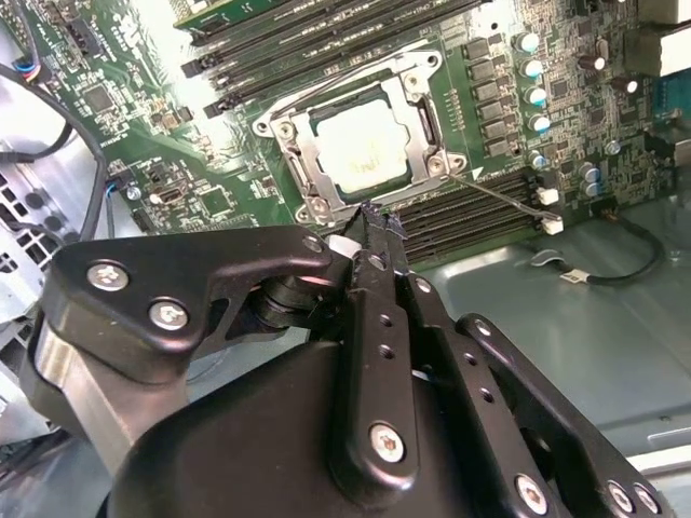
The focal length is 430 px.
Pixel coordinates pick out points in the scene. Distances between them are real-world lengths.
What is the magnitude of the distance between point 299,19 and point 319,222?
0.107m

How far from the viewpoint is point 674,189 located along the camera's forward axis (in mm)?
241

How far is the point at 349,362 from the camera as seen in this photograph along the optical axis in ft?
0.256

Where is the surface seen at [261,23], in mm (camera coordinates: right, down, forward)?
(-39, -111, 201)

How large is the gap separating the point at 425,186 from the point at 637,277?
11.6 centimetres

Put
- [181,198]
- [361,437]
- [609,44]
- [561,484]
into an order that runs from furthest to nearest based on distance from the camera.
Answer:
[181,198]
[609,44]
[561,484]
[361,437]

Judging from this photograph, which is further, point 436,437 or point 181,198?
point 181,198

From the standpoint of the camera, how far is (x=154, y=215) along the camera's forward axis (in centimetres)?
25.8

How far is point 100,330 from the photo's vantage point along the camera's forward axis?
65mm

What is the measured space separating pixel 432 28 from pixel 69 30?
0.575ft

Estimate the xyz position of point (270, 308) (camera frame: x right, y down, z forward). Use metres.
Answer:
(-0.018, 0.013, 0.108)

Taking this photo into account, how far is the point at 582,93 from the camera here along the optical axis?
0.219 meters

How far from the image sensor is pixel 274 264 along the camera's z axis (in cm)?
9.8

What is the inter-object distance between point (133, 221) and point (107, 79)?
0.297ft

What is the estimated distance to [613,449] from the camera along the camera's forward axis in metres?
0.089

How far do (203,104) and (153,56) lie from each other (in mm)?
32

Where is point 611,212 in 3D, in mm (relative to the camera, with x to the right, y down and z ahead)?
(153, -26, 242)

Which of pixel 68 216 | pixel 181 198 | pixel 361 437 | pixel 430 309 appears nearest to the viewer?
pixel 361 437

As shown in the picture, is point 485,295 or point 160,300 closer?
point 160,300

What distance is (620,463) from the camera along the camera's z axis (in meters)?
0.086

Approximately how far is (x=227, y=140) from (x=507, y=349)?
0.607 feet

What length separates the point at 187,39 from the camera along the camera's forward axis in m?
0.195

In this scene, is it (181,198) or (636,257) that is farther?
(181,198)
